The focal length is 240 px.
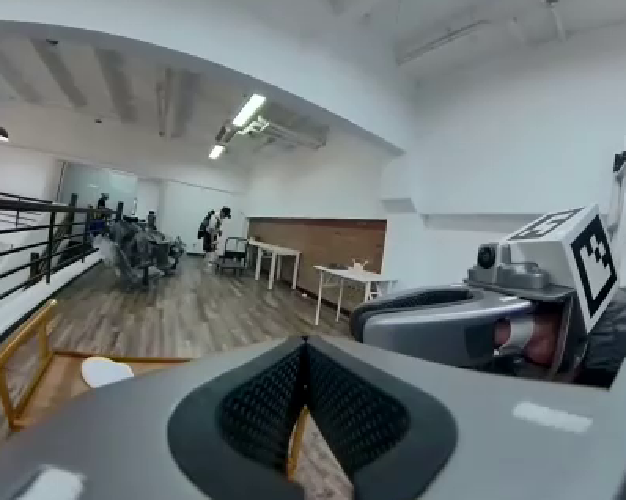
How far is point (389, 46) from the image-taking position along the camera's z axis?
6.702 ft

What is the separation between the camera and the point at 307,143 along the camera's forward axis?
4030 mm

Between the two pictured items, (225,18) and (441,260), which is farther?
(441,260)

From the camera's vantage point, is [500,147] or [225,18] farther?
[500,147]

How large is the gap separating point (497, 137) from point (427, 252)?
4.342ft

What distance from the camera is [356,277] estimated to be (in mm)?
2378

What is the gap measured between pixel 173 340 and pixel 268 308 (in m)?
1.51

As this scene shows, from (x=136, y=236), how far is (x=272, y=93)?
3586 mm

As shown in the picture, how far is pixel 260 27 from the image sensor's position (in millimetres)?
1311

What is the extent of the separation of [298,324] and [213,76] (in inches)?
106.36

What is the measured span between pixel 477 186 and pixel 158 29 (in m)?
2.80

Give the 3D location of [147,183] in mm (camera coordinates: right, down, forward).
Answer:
(-4137, -1594, 4962)

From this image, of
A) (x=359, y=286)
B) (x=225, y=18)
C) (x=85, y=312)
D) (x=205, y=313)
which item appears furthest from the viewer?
(x=359, y=286)

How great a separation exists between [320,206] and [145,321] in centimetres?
303.3

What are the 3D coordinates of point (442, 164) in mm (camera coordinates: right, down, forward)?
(1333, -845, 2157)

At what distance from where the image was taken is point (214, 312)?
277.0cm

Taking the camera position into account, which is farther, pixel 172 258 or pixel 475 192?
pixel 172 258

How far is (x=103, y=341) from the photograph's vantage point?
147.8 centimetres

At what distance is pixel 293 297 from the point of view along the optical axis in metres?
4.00

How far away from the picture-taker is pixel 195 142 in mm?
5279

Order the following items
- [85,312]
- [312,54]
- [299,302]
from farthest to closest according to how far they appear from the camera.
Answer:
[299,302] > [85,312] > [312,54]

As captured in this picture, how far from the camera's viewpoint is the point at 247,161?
5818 mm

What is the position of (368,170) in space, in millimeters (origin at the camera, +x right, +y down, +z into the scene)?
(784, -1092, 3125)
